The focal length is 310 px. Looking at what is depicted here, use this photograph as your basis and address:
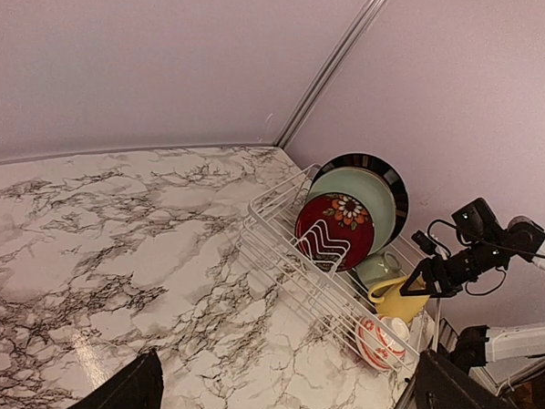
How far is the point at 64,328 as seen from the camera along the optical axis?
299 millimetres

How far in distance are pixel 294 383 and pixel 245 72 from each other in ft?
2.110

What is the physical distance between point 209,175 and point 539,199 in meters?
0.774

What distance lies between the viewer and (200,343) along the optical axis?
1.262 ft

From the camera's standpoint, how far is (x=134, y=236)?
0.457 m

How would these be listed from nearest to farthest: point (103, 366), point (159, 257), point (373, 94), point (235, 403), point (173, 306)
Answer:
1. point (103, 366)
2. point (235, 403)
3. point (173, 306)
4. point (159, 257)
5. point (373, 94)

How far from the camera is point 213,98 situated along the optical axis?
0.676 m

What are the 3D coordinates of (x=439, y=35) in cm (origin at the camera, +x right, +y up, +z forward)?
(41.9, 43.6, 62.1)

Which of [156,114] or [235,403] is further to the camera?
[156,114]

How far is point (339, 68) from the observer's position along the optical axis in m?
0.826

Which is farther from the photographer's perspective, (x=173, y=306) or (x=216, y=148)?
(x=216, y=148)

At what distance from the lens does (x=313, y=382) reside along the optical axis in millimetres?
417

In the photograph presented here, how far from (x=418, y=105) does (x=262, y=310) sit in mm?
618

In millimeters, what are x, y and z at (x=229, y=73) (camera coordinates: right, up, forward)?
(-99, 295, 646)

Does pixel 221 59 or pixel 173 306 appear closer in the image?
pixel 173 306

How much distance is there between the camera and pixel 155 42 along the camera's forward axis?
1.567 feet

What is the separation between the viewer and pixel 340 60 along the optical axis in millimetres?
807

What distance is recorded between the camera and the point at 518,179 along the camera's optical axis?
560 mm

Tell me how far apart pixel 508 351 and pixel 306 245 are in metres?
0.464

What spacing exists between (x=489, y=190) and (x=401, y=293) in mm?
355

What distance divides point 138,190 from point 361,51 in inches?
26.98

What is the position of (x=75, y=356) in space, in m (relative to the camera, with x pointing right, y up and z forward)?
(-0.236, -0.177, 0.283)

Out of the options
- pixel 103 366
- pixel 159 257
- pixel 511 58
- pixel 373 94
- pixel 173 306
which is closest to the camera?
pixel 103 366
